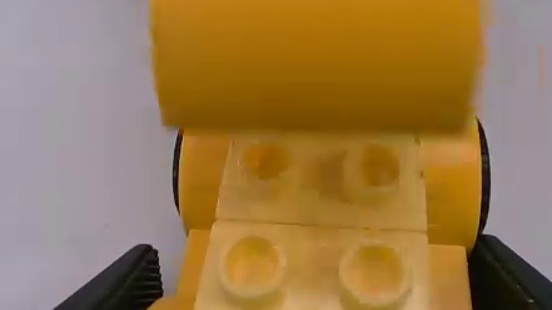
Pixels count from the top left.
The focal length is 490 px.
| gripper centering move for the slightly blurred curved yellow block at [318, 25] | Right by 0.000 m, up by 0.058 m |
